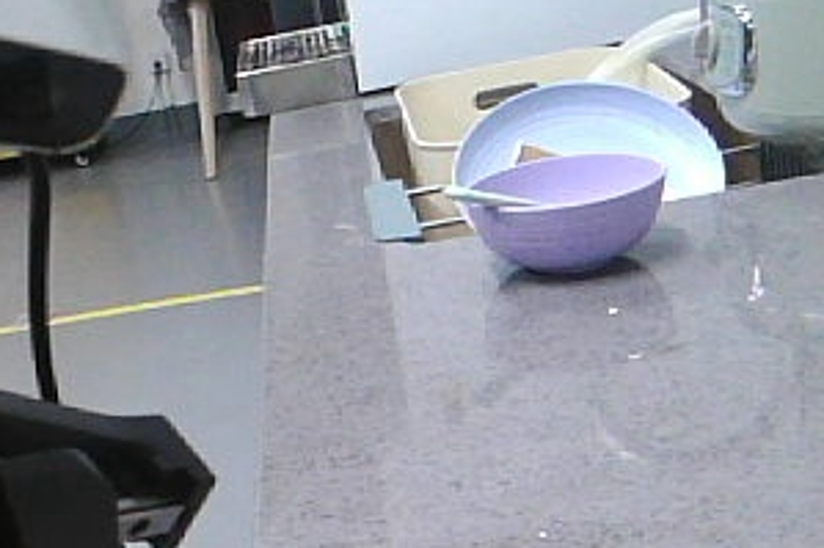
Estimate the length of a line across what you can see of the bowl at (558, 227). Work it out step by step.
Real size ≈ 11.6 cm
Opposite edges: (470, 222), (657, 208)
Size in pixels = √((657 − 470)² + (222 − 208)²) = 188 px
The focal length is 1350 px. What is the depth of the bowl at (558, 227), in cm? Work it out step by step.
Depth = focal length × real size ÷ size in pixels = 1350 × 11.6 ÷ 188 = 83.3 cm
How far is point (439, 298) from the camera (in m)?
0.868
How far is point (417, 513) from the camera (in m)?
0.614
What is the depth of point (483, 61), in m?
1.603
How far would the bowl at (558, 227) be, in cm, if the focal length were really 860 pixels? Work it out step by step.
Depth = focal length × real size ÷ size in pixels = 860 × 11.6 ÷ 188 = 53.1 cm
